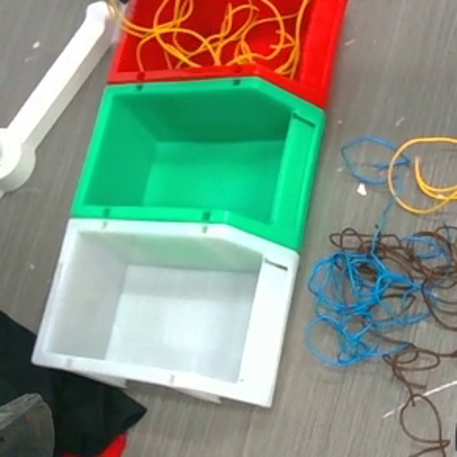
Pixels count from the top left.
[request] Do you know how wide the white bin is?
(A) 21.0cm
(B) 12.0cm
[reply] B
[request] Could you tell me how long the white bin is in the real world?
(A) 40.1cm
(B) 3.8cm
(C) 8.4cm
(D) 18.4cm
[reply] D
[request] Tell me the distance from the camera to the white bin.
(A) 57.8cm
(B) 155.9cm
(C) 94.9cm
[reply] A
